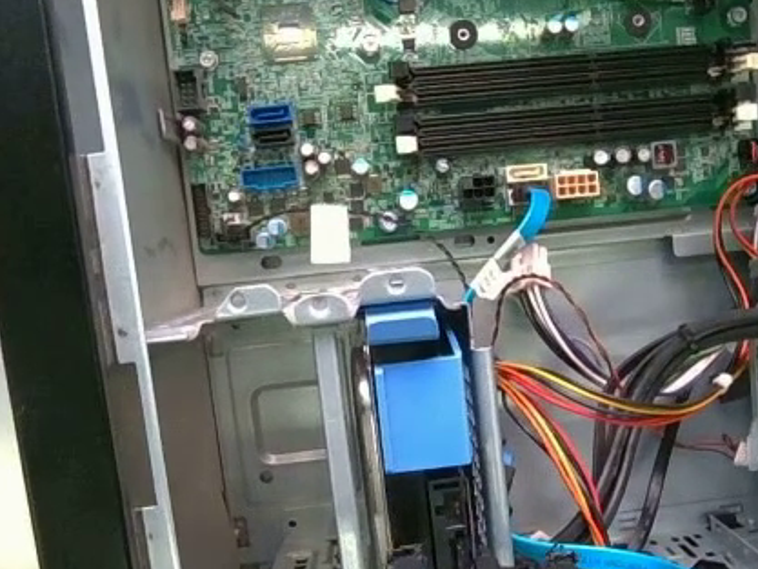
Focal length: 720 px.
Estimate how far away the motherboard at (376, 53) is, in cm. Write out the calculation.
Actual size ≈ 25.4 cm
Edge pixels: (171, 67), (749, 30)
Size in the image = √((749 - 171)² + (67 - 30)²) = 579 px
Distance from the camera = focal length × actual size / size in the image = 720 × 25.4 / 579 = 31.6 cm
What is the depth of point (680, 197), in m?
0.32
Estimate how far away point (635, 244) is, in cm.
33.6
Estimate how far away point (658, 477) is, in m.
0.34
